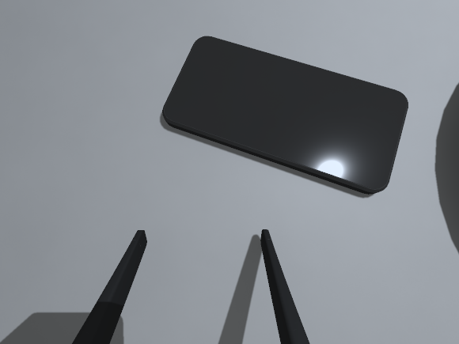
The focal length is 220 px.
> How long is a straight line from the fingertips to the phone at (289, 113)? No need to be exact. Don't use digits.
Ninety-two millimetres
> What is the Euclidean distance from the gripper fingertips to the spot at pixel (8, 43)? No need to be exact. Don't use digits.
Two hundred twelve millimetres
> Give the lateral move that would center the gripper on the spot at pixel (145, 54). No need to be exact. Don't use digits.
Left forty-five millimetres
